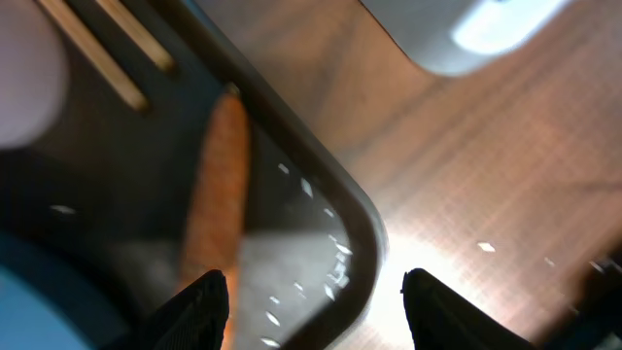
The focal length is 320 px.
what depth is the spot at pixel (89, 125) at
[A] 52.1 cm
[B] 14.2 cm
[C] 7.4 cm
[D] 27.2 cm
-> B
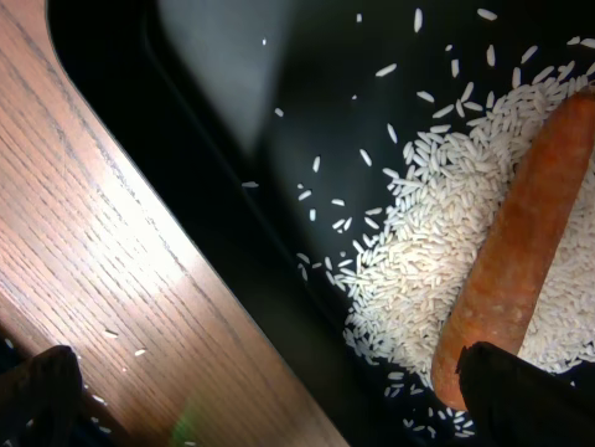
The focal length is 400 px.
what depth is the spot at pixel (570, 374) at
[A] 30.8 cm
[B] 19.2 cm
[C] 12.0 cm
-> B
